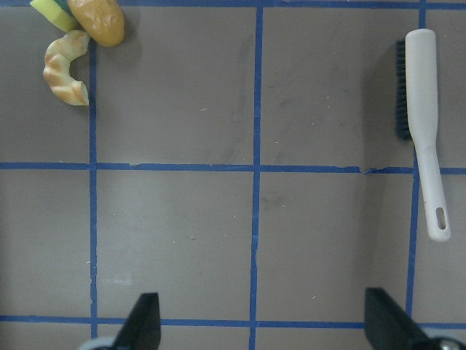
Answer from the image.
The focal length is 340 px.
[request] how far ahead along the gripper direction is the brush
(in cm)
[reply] 29.6 centimetres
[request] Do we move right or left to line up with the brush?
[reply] right
